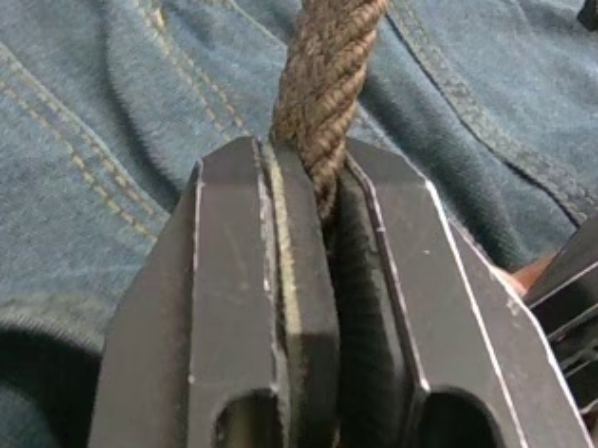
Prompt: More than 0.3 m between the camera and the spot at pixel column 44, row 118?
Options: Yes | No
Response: No

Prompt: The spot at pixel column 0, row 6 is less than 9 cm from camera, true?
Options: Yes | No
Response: No

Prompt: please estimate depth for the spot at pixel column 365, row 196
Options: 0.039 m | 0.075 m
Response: 0.075 m

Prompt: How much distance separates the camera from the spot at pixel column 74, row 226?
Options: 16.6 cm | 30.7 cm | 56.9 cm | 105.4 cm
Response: 16.6 cm

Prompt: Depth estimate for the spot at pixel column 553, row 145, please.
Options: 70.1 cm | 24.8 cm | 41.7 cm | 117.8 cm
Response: 24.8 cm

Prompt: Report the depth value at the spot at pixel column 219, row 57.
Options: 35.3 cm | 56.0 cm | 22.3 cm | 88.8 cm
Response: 22.3 cm

